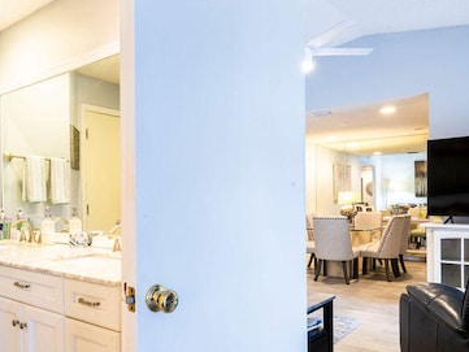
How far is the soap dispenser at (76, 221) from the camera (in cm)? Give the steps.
Edge pixels: (74, 206), (74, 234)
True size ≈ 17.5 cm
Size in pixels = 234 − 206 = 28 px
Focal length ≈ 390 px
Depth = focal length × true size ÷ size in pixels = 390 × 17.5 ÷ 28 = 243.8 cm
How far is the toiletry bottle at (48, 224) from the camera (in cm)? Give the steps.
Edge pixels: (47, 205), (47, 244)
True size ≈ 25.5 cm
Size in pixels = 244 − 205 = 39 px
Depth = focal length × true size ÷ size in pixels = 390 × 25.5 ÷ 39 = 255.0 cm
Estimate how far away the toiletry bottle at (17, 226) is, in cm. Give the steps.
Edge pixels: (19, 208), (13, 239)
True size ≈ 23.6 cm
Size in pixels = √((19 − 13)² + (239 − 208)²) = 32 px
Depth = focal length × true size ÷ size in pixels = 390 × 23.6 ÷ 32 = 287.6 cm
